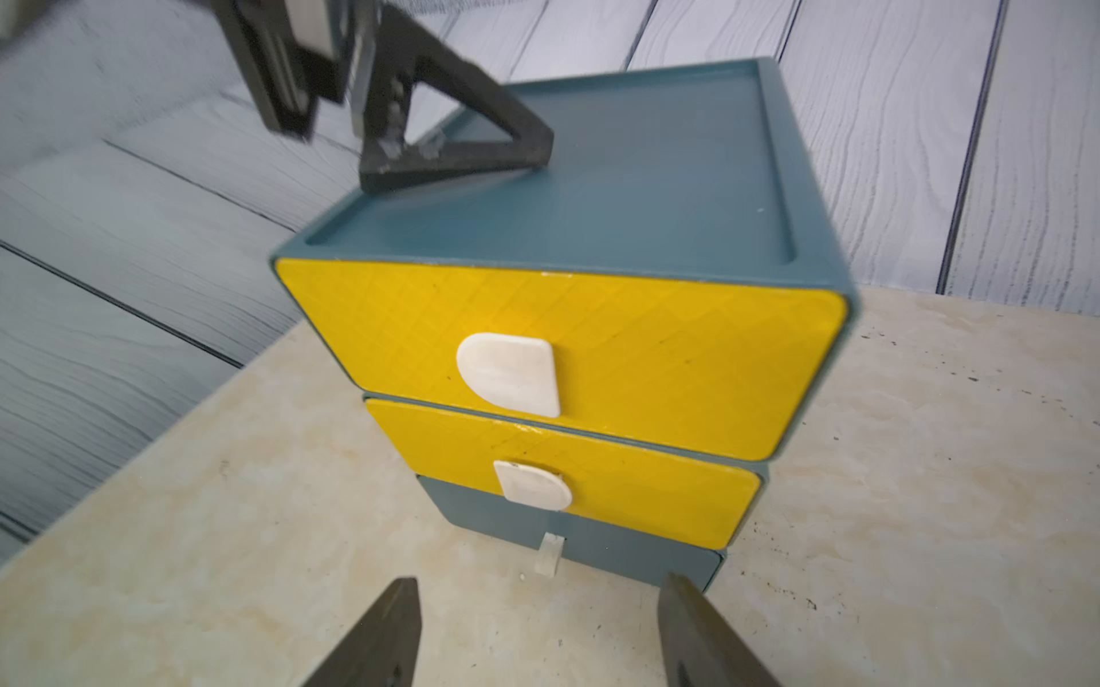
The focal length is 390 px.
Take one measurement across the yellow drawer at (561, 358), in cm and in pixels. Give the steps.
Actual span ≈ 17.4 cm
Endpoints: (327, 342), (813, 377)
Apparent span = √((813 - 327)² + (377 - 342)²) = 487 px
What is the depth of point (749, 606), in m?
0.24
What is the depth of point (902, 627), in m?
0.22
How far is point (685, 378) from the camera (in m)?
0.12
